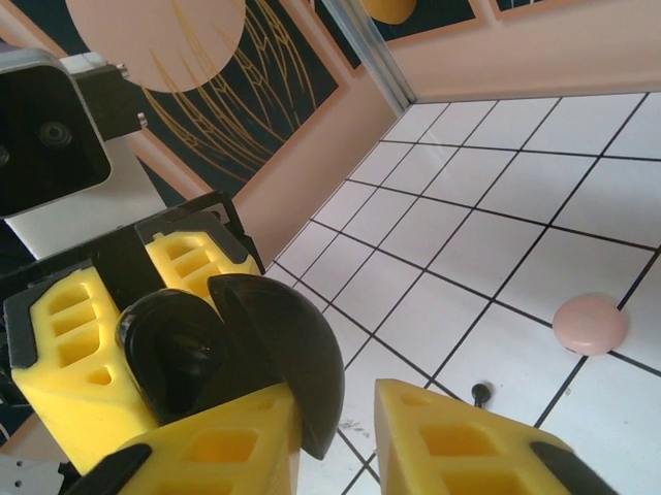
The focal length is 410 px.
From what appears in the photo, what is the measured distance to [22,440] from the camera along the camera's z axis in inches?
26.19

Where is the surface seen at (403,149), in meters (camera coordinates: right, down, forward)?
(0.125, -0.176, 0.699)

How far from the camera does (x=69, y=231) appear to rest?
15.4cm

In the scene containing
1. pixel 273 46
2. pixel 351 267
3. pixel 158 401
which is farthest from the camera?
pixel 273 46

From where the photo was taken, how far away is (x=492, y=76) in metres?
0.640

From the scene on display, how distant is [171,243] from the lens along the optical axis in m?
0.135

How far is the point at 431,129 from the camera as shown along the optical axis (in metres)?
0.685

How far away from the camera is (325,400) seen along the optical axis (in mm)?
84

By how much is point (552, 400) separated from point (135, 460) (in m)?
0.338

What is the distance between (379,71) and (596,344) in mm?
648

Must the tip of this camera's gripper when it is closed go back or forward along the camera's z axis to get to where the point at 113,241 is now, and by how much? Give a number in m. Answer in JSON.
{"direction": "forward", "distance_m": 0.060}

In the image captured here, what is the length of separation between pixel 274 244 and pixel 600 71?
563 mm

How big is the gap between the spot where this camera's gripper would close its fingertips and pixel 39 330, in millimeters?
83

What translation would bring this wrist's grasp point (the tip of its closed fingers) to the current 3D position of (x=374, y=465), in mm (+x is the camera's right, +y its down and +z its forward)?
(39, 162, 280)

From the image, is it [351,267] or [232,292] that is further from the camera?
[351,267]

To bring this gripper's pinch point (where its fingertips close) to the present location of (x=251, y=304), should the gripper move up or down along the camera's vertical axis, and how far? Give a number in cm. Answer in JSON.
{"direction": "up", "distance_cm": 2.4}

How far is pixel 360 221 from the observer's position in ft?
2.097

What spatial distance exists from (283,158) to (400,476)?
0.733 m

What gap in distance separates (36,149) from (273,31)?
66.1cm

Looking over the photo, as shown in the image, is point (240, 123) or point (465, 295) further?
point (240, 123)

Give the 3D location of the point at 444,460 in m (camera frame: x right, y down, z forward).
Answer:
(0.017, 0.030, 0.059)

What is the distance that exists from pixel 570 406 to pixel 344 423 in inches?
8.37

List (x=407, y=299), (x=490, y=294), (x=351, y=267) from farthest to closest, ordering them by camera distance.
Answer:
(x=351, y=267) → (x=407, y=299) → (x=490, y=294)

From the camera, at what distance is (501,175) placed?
51.0cm

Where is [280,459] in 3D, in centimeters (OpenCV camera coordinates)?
(-0.8, 3.1, 6.1)

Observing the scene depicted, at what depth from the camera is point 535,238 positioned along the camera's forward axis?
421mm
